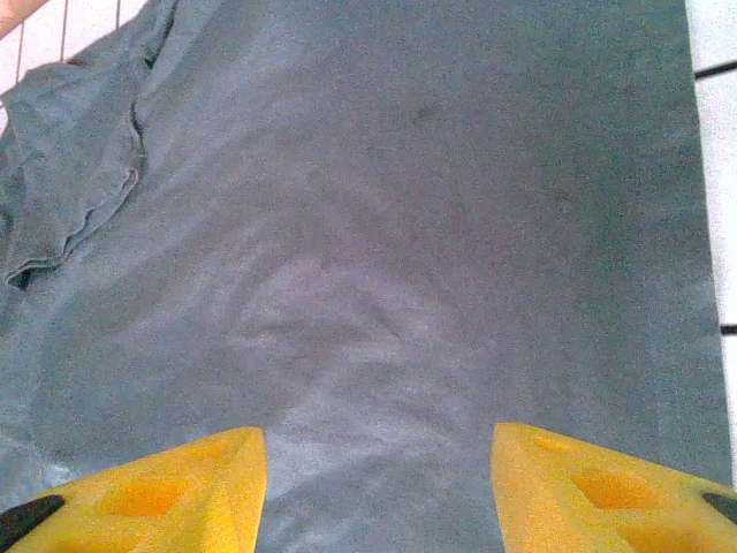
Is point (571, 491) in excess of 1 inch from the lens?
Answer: Yep
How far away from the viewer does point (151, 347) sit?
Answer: 13 inches
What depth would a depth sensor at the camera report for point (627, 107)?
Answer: 7 inches
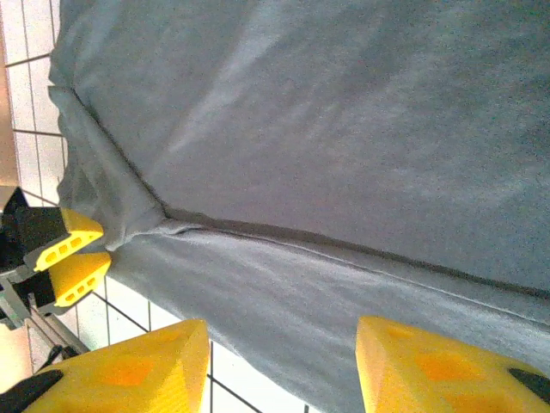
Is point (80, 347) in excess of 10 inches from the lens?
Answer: Yep
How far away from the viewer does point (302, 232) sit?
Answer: 8 inches
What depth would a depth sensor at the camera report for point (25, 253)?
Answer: 11 inches
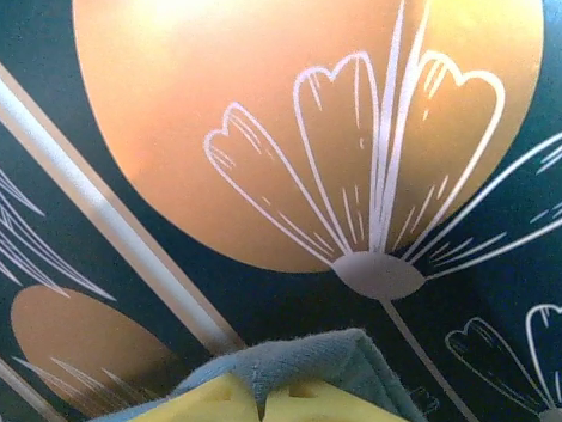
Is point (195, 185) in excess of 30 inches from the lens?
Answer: Nope
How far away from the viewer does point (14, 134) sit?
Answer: 14 inches
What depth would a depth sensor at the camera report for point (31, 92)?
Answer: 13 inches
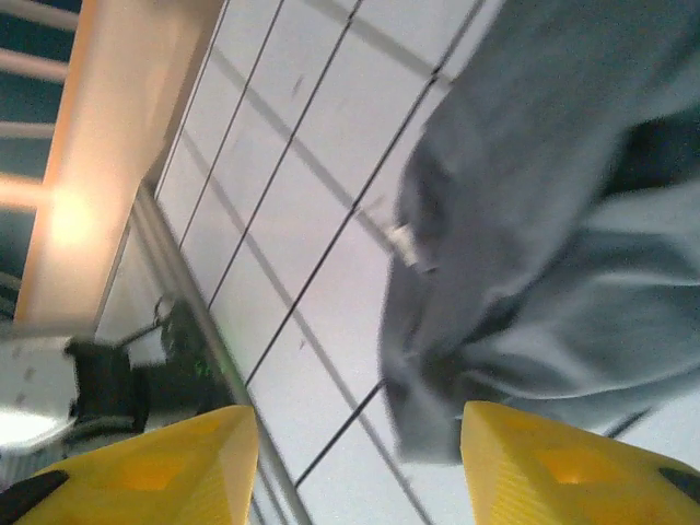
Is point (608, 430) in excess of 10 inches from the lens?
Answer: Nope
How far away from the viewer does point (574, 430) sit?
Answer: 3 inches
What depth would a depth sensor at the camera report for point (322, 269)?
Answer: 13 inches
